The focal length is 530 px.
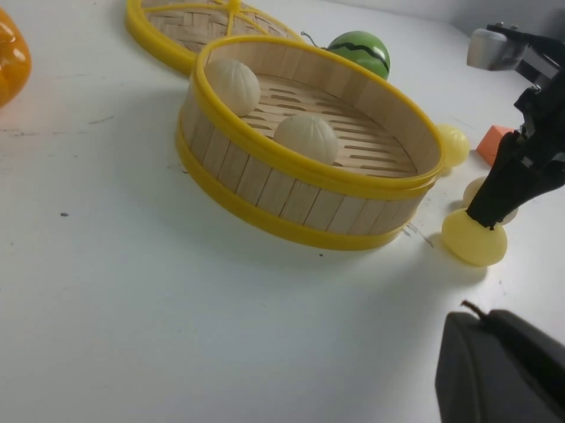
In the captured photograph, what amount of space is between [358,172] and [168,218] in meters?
0.172

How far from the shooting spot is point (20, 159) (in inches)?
13.84

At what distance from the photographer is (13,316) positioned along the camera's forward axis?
0.264 metres

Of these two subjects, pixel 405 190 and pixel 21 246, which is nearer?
pixel 21 246

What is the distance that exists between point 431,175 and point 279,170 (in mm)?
121

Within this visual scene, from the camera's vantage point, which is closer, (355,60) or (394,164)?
(394,164)

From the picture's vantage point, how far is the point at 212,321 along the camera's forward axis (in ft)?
1.005

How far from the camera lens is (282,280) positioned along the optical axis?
0.354 m

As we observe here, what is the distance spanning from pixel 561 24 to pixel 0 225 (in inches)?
53.38

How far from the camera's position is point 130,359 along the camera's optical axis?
0.883 ft

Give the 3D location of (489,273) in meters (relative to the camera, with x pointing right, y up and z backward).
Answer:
(0.174, -0.052, -0.451)

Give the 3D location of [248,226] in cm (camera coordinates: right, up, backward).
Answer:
(-2.5, -1.1, -38.5)

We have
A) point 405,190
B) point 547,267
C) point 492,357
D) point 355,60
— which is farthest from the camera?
point 355,60

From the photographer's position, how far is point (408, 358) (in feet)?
1.113

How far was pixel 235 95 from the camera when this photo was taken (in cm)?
41.8

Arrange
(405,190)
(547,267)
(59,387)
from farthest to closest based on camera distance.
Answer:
(547,267), (405,190), (59,387)

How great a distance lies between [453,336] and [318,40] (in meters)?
0.695

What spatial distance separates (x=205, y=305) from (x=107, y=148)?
0.507 ft

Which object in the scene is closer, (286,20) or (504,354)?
(504,354)

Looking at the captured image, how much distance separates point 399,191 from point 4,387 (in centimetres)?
27.1

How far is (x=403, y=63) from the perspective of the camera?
2.651ft

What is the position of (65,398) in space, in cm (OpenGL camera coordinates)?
(-10.0, -8.6, -24.3)

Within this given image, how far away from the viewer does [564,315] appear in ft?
1.454
